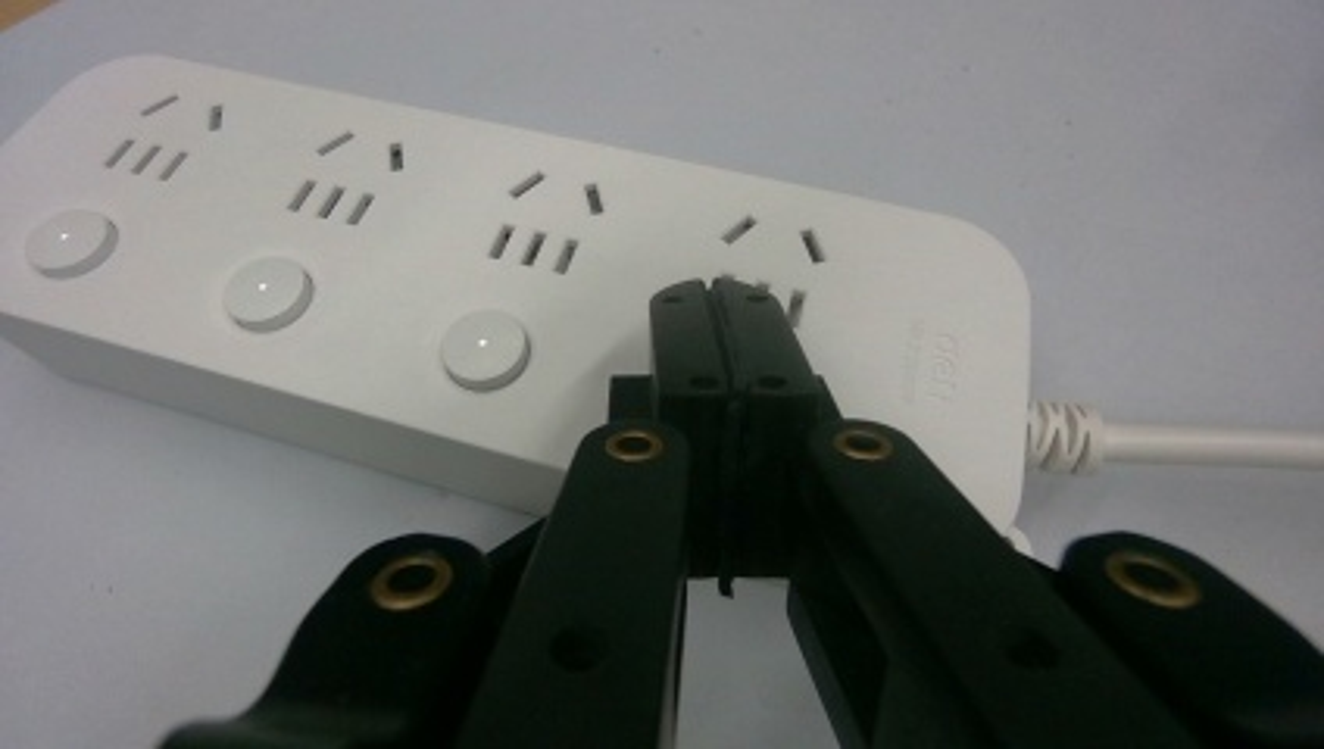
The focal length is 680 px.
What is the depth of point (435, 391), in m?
0.11
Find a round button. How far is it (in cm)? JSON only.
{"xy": [485, 344], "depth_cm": 11.4}
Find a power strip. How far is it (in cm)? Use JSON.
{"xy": [357, 273], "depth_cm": 12.4}
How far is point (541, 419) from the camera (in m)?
0.11
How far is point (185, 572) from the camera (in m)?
0.13
